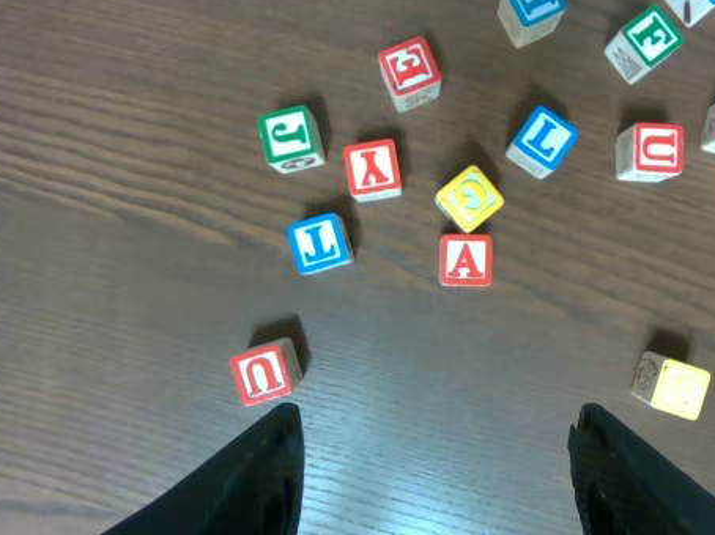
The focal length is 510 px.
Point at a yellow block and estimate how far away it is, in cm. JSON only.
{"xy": [470, 199], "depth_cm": 30.4}
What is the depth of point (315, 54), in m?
0.334
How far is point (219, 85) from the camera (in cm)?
33.1
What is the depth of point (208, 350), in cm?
32.5
